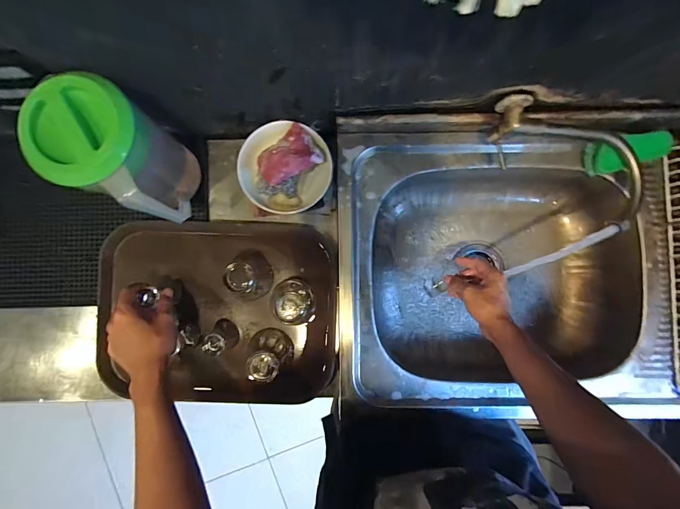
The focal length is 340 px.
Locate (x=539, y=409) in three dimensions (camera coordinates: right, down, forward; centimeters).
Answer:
(23.9, 18.6, 41.5)

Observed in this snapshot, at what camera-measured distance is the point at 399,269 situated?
71.7cm

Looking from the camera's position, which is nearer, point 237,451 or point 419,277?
point 419,277

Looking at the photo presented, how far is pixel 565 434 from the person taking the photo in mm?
371

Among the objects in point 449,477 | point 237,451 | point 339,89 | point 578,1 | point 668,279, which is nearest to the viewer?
point 578,1

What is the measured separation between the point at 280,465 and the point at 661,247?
1.391 m

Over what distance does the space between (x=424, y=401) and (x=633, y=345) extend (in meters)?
0.376

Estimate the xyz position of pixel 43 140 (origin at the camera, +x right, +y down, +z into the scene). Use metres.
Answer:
(-0.330, -0.127, 0.379)

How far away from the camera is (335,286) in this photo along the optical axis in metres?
0.599

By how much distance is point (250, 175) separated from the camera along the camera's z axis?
563 mm

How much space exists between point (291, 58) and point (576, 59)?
33.6cm

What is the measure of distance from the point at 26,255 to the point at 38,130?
530 mm

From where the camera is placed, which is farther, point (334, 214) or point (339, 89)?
point (334, 214)

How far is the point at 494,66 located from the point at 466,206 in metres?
0.343

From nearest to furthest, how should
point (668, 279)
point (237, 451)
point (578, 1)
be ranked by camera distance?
point (578, 1)
point (668, 279)
point (237, 451)

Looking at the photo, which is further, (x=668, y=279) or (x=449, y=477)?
(x=668, y=279)

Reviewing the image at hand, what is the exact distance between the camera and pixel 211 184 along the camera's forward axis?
0.619 metres

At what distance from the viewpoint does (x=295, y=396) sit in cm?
59.4

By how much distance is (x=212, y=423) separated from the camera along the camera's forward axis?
4.286ft

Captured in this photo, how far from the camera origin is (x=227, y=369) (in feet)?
1.929

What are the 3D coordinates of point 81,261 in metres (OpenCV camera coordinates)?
(-0.667, 0.019, 0.883)

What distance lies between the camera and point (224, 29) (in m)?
0.480

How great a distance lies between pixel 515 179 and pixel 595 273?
0.770ft
